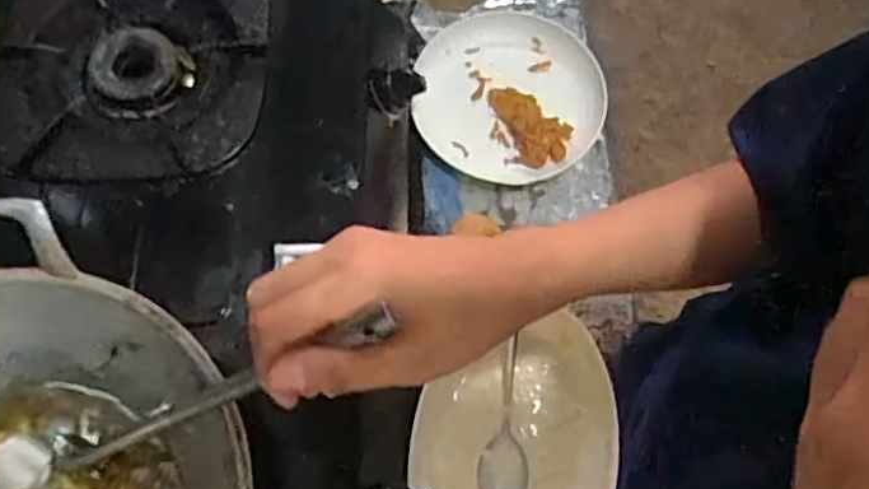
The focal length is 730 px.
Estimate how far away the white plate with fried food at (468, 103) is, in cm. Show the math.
Edge pixels: (412, 100), (608, 100)
True size ≈ 19.9 cm
Size in the image = 608 - 412 = 196 px
Depth = focal length · true size / size in the image = 730 · 19.9 / 196 = 74.1 cm
